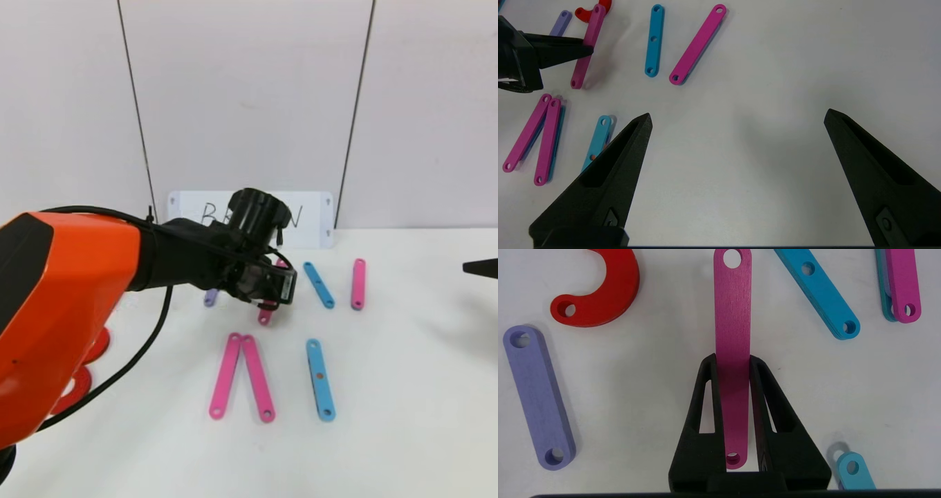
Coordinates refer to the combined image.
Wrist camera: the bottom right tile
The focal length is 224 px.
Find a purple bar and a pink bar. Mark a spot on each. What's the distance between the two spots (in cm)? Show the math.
Purple bar: pixel (538, 397), depth ≈ 13.0 cm
Pink bar: pixel (732, 300), depth ≈ 11.1 cm
Gap across the image ≈ 12.4 cm
Depth gap = 13.0 − 11.1 = 1.9 cm
Total distance = √(gap across the image² + depth gap²) = √(12.4² + 1.9²) = 12.5 cm
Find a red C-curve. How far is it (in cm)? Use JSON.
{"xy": [602, 293], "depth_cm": 13.4}
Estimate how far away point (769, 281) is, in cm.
15.7
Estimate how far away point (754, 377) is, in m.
0.109
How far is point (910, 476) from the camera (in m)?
0.165
